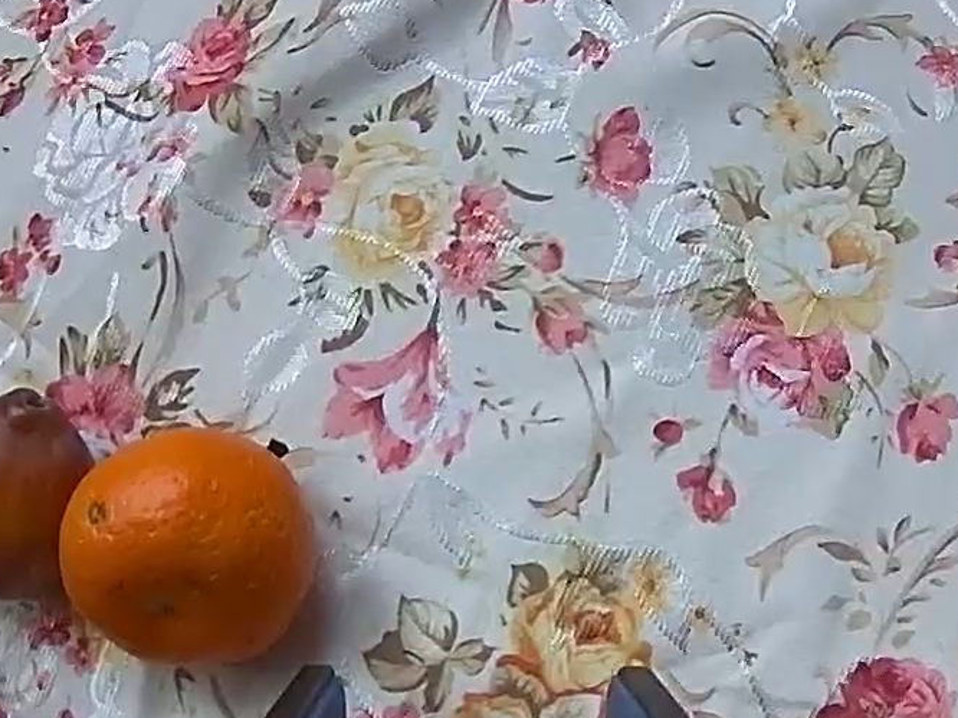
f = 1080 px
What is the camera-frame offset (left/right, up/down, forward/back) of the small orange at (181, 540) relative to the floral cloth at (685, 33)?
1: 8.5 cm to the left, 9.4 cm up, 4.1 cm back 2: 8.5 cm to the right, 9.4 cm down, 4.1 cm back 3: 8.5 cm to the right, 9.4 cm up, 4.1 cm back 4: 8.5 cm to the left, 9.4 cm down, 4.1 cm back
4
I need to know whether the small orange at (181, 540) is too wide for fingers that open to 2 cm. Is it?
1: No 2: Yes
2
